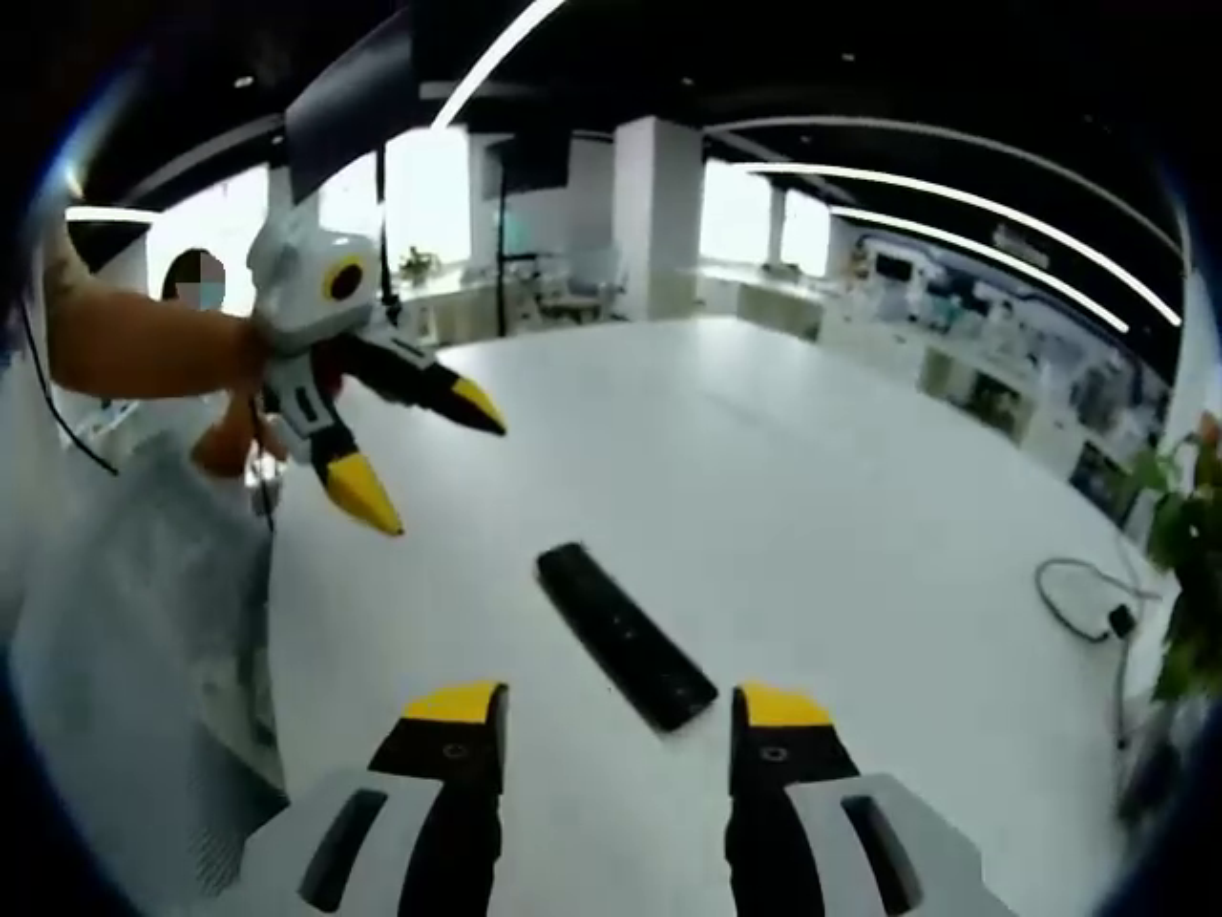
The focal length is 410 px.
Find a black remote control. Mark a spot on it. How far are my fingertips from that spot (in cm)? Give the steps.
Where the fingertips would meet: at (645, 649), depth ≈ 12.8 cm
Black remote control: at (646, 667), depth ≈ 21.7 cm
Ahead = object depth - fingertip depth = 21.7 - 12.8 = 8.9 cm
Right of the fingertips ≈ 0.9 cm
Down from the fingertips ≈ 5.0 cm
Straight-line distance = √(ahead² + right² + down²) = √(8.9² + 0.9² + 5.0²) = 10.2 cm
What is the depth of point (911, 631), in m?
0.24
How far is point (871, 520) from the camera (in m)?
0.35
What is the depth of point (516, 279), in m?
1.99
